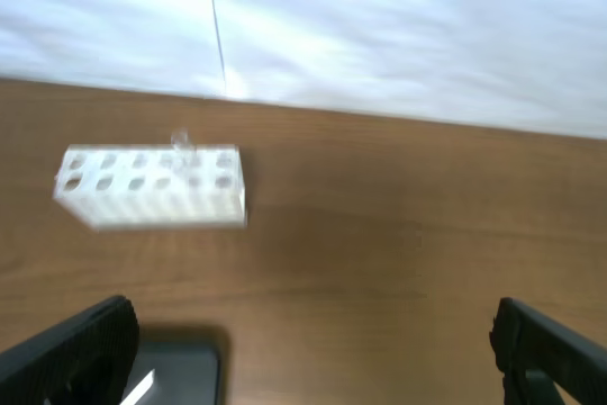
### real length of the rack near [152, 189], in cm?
18.7 centimeters

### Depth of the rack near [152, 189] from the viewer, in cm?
37.5 centimeters

